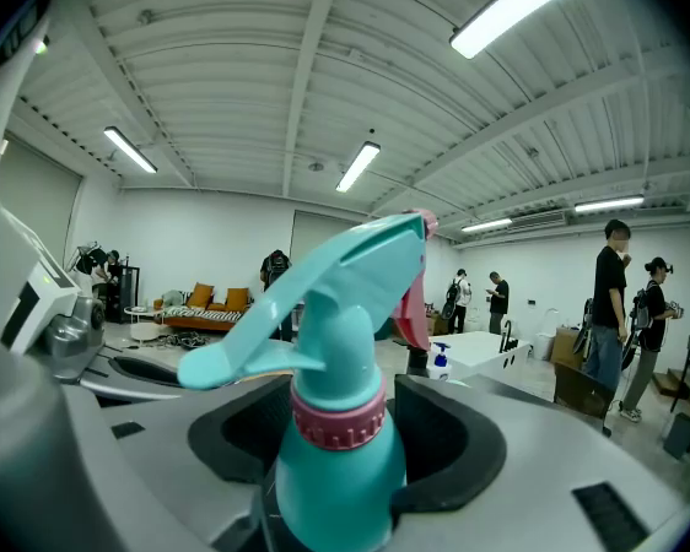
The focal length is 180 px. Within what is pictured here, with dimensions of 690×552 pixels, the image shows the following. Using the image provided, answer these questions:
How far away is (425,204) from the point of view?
357.8cm

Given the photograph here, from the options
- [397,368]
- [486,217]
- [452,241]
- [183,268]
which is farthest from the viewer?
[452,241]

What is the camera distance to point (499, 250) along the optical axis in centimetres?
366.5

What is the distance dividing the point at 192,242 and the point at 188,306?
1.203m

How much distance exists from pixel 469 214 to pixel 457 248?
180.6cm

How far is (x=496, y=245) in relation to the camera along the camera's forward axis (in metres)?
3.727

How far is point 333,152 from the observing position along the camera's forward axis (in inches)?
92.16

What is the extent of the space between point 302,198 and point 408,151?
2.170 metres

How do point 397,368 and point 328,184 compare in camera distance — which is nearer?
point 397,368

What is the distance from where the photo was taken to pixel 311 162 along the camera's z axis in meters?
2.586

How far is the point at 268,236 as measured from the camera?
11.283 ft

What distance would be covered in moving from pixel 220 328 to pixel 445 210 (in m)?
4.902

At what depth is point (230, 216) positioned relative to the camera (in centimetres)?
318.8

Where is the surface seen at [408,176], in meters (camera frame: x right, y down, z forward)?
(1.013, -1.623, 2.724)

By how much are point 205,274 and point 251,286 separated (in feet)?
2.979

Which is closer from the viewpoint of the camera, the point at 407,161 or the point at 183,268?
the point at 407,161

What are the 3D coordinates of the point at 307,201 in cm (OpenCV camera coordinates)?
(-75.3, -150.5, 358.6)

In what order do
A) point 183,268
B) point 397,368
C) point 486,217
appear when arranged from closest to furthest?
point 397,368 < point 183,268 < point 486,217

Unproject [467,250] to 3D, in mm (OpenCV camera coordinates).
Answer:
(3337, -719, 4528)

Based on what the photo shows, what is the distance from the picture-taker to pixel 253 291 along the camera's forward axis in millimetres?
3311

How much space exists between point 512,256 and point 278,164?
16.546ft

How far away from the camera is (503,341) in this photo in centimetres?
130.6
